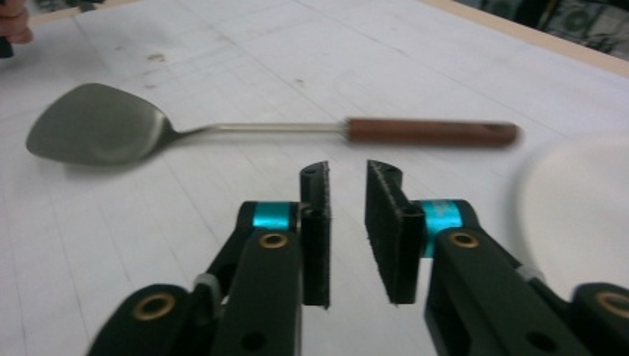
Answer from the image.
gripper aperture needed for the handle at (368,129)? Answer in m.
~0.017 m

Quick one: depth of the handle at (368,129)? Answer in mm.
~225 mm

